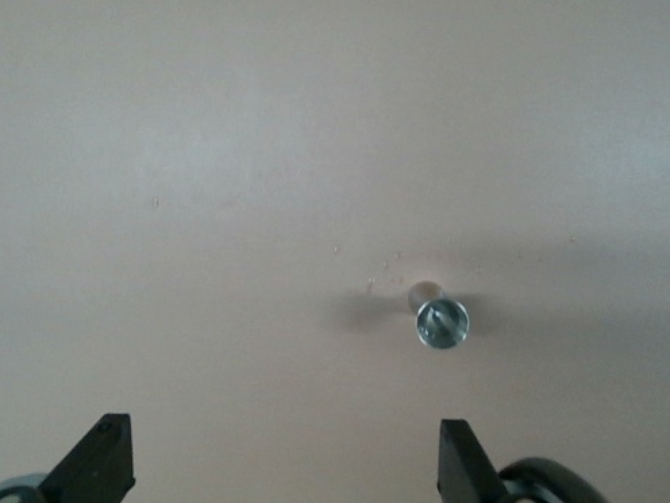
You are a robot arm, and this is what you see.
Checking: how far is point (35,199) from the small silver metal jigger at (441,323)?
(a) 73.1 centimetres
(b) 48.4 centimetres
(b) 48.4 centimetres
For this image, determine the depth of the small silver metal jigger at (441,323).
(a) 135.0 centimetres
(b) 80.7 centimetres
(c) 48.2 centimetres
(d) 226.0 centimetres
(c) 48.2 centimetres
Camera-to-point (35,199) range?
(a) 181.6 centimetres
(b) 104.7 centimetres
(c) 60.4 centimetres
(c) 60.4 centimetres
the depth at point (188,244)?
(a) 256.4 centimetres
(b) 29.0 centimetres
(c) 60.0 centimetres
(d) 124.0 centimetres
(c) 60.0 centimetres
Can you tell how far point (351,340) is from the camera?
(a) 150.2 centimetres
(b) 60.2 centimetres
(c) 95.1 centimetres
(b) 60.2 centimetres
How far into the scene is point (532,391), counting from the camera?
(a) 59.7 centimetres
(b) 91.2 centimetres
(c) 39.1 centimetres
(a) 59.7 centimetres
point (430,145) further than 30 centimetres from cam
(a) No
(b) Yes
(b) Yes
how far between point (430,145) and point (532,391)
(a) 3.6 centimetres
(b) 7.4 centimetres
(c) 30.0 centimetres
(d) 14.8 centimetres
(c) 30.0 centimetres
